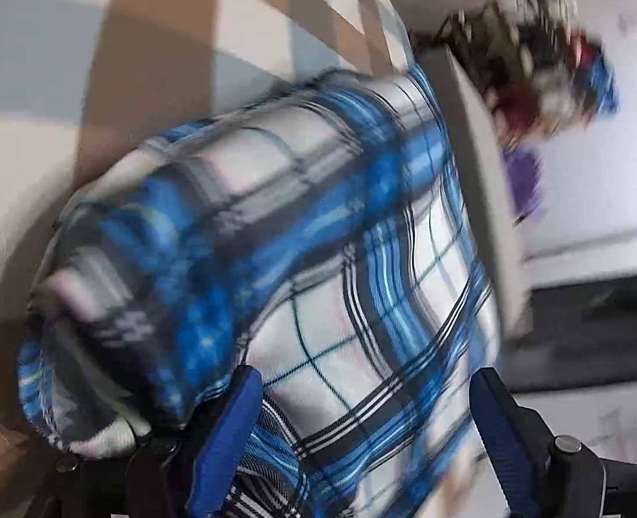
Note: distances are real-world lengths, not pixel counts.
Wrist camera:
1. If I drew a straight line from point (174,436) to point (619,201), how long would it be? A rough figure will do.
~1552 mm
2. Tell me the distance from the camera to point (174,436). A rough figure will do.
~75 mm
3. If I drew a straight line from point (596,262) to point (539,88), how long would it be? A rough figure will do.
~708 mm
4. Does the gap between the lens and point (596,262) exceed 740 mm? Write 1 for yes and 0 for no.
1
